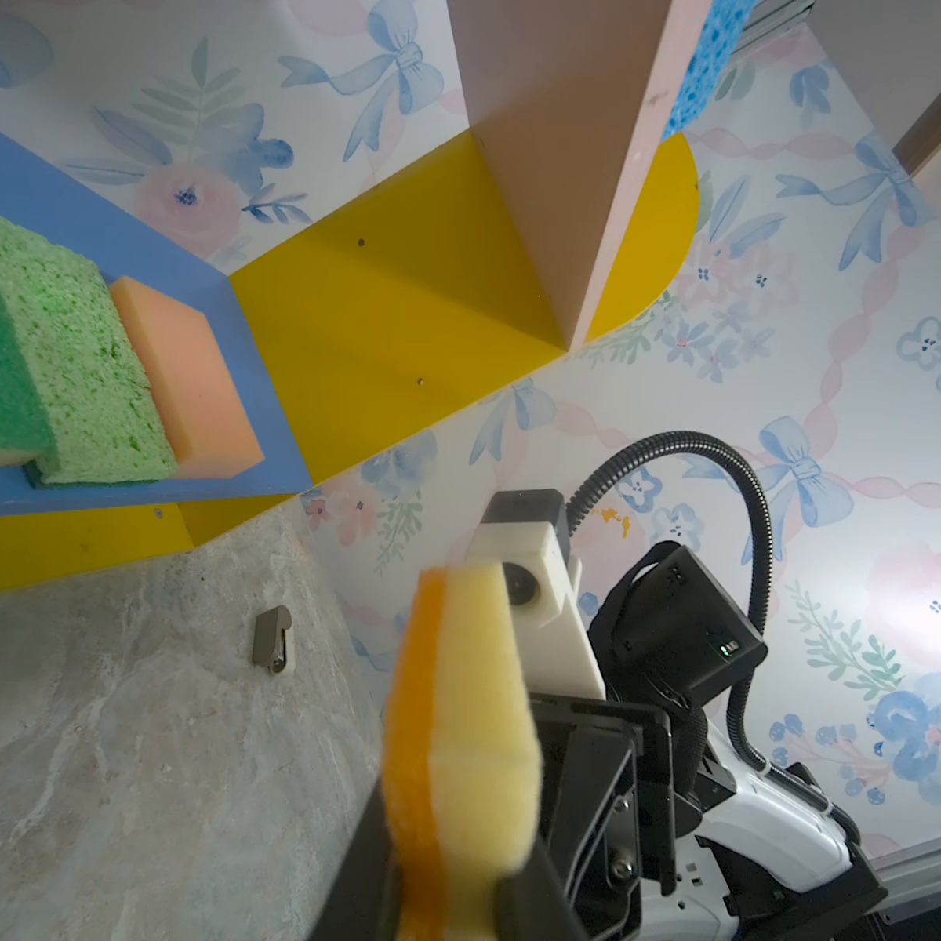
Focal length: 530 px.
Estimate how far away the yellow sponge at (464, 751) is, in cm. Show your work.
Real span: about 2.2 cm
Opposite edges: (383, 756), (539, 748)
Span in pixels = sqrt((539 - 383)^2 + (756 - 748)^2) = 156 px
Depth = focal length * real span / span in pixels = 530 * 2.2 / 156 = 7.5 cm
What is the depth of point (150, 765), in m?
0.378
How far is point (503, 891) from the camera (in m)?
0.064
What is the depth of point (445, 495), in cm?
82.1
